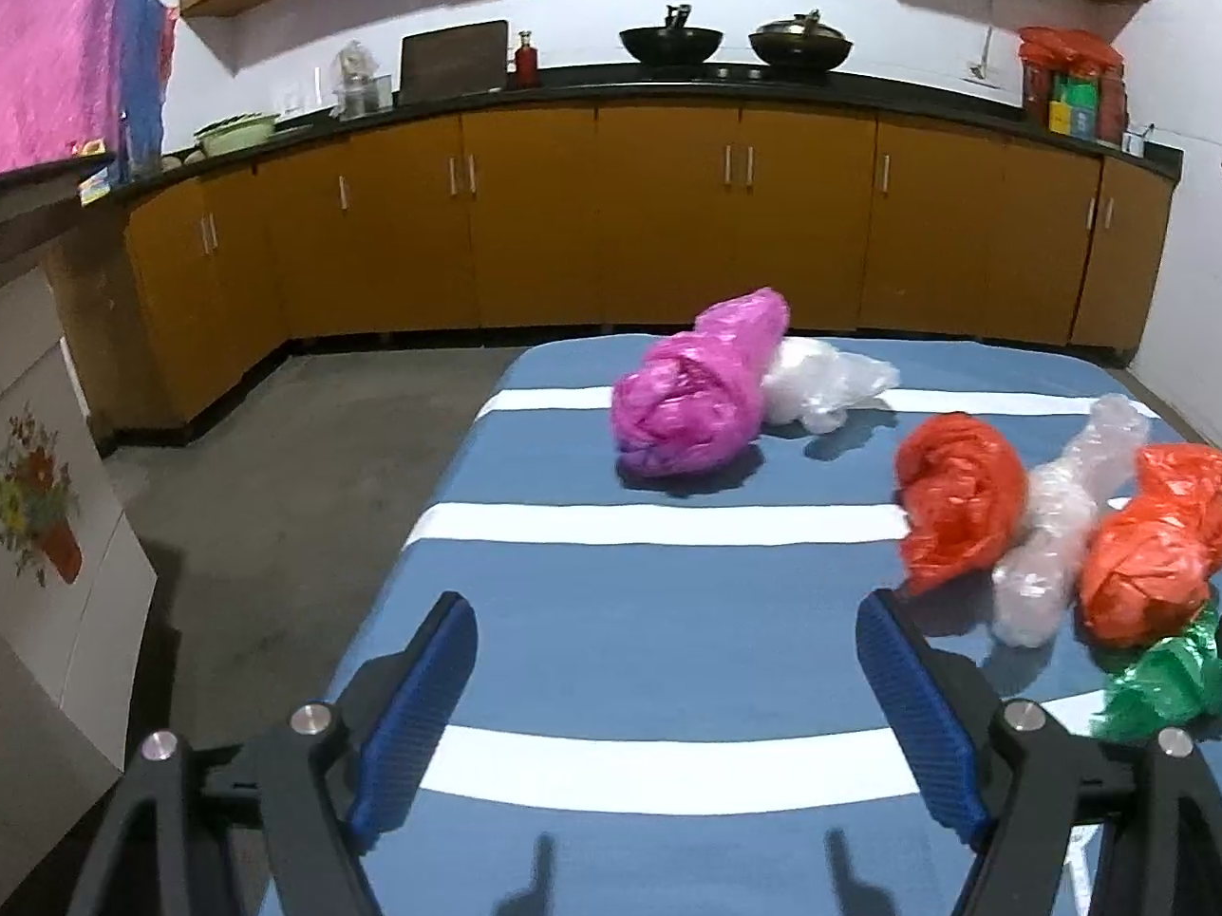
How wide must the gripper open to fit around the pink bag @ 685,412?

7.1 centimetres.

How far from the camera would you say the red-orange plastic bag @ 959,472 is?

22.9 centimetres.

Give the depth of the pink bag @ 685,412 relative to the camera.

29.2 centimetres.

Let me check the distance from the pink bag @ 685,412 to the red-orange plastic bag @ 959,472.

13.6 centimetres.

